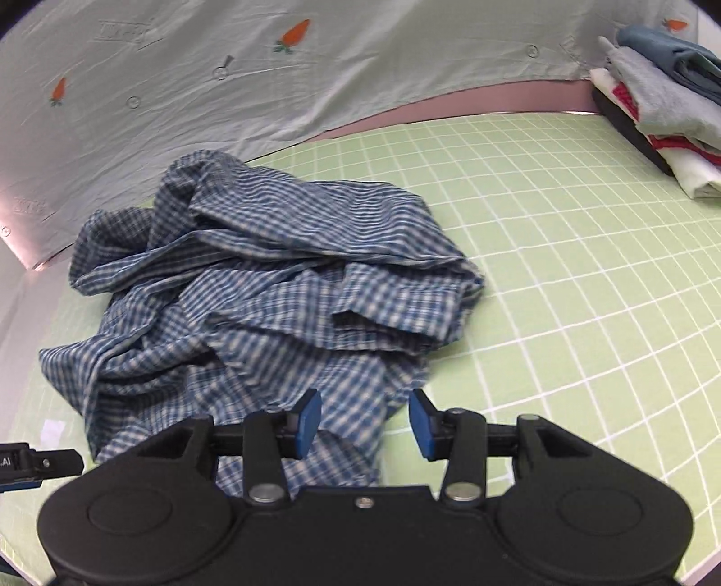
| far object the point at x=164, y=60 vs the point at x=566, y=281 | The point at x=164, y=60. |
| line length the point at x=598, y=298 to the point at x=483, y=336 | 114 millimetres. |
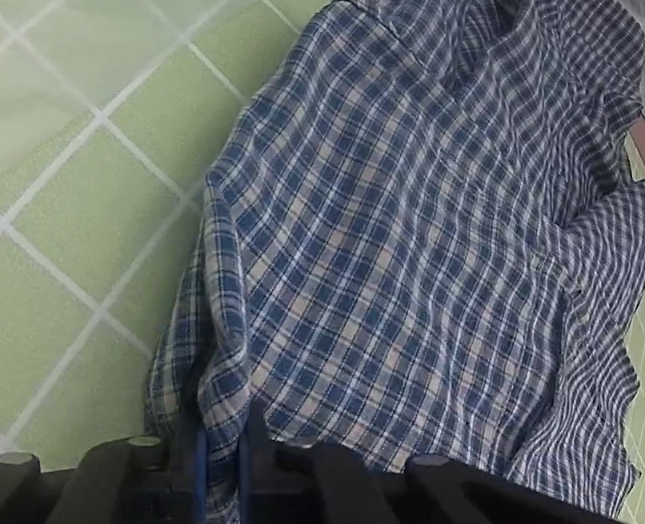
| far object the point at x=309, y=187 vs the point at x=147, y=410 | The point at x=309, y=187. |
| line length the point at x=309, y=187 to the point at x=274, y=314 | 46 millimetres. |
